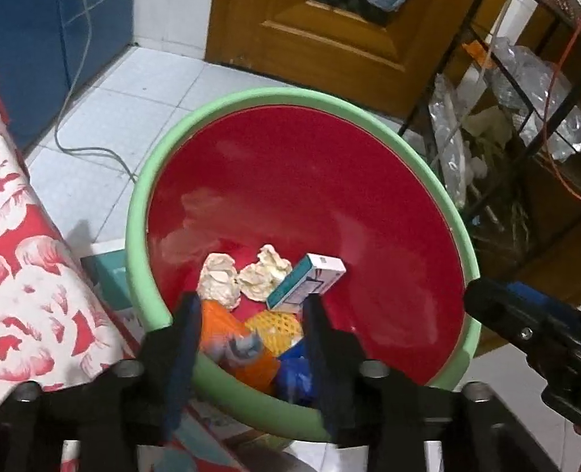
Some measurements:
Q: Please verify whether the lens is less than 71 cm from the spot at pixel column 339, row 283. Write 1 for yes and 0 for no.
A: 1
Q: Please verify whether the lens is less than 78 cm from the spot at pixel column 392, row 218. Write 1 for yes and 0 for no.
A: 1
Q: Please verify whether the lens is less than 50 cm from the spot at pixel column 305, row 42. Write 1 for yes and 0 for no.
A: 0
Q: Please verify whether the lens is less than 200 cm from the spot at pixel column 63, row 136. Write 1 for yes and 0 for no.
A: 1
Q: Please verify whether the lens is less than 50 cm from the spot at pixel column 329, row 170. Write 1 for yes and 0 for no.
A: 1
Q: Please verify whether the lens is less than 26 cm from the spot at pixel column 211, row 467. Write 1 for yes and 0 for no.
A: 1
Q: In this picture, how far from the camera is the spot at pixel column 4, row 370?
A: 10.3 cm.
